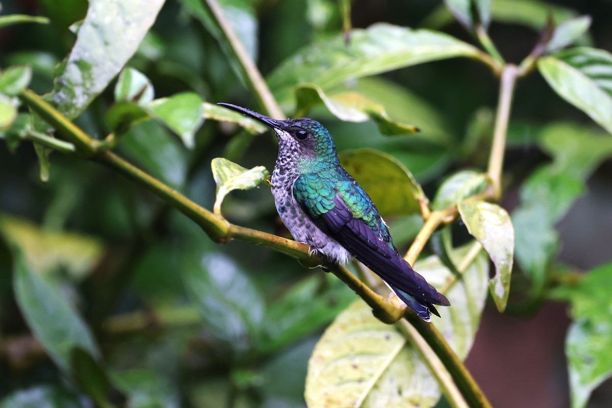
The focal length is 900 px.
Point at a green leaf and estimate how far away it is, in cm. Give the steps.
Pixel: (363, 56)
Edges: (268, 78), (474, 47)
Apparent span = √((474 − 268)² + (78 − 47)²) = 208 px
Physical span ≈ 7.4 cm
Depth = focal length × physical span ÷ apparent span = 900 × 7.4 ÷ 208 = 32.0 cm
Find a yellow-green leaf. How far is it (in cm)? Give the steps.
Pixel: (351, 108)
Edges: (296, 91), (418, 130)
Apparent span = √((418 − 296)² + (130 − 91)²) = 128 px
Physical span ≈ 3.9 cm
Depth = focal length × physical span ÷ apparent span = 900 × 3.9 ÷ 128 = 27.4 cm
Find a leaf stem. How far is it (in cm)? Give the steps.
Pixel: (502, 127)
Edges: (493, 196), (510, 64)
Apparent span = √((510 − 493)² + (196 − 64)²) = 133 px
Physical span ≈ 4.5 cm
Depth = focal length × physical span ÷ apparent span = 900 × 4.5 ÷ 133 = 30.5 cm
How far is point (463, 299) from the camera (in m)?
0.283
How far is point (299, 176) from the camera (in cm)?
24.0
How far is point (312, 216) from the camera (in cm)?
23.4
